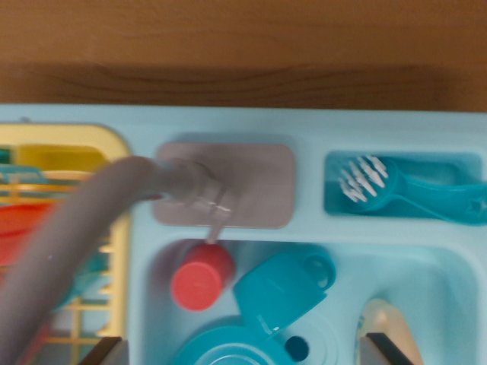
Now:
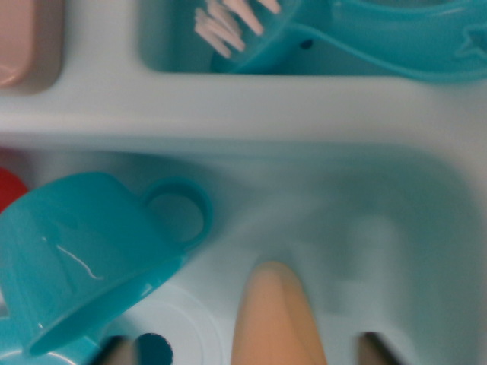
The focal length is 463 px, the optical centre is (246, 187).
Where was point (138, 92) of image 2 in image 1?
[325, 225]
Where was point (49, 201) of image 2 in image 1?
[268, 269]
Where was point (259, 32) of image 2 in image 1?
[374, 195]
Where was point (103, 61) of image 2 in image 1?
[309, 212]
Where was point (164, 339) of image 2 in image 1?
[304, 340]
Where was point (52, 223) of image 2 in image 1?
[271, 280]
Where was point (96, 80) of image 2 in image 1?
[306, 220]
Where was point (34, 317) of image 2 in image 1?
[268, 326]
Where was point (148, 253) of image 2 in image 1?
[315, 295]
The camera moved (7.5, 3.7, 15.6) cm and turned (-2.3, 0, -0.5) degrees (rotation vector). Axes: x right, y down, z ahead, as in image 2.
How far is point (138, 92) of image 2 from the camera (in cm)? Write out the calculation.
Same point in image 1: (325, 225)
Lens distortion: small
Corrected for the turn = (325, 225) rotated by (2.3, 0, 0.5) degrees = (325, 207)
Parallax in x = 325 − 138 = 187 px
Pixels from centre = 325 − 246 = 79 px
Depth = (focal length × move right − pixels from centre × move ahead) / parallax = (463 × 7.5 − 79 × 15.6) / 187 = (3472.5 − 1232.4) / 187 = 2240.1 / 187 = 12.0 cm
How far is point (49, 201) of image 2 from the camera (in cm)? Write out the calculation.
Same point in image 1: (268, 269)
Lens distortion: small
Corrected for the turn = (268, 269) rotated by (2.3, 0, 0.5) degrees = (267, 250)
Parallax in x = 267 − 49 = 218 px
Pixels from centre = 267 − 246 = 21 px
Depth = (focal length × move right − pixels from centre × move ahead) / parallax = (463 × 7.5 − 21 × 15.6) / 218 = (3472.5 − 327.6) / 218 = 3144.9 / 218 = 14.4 cm
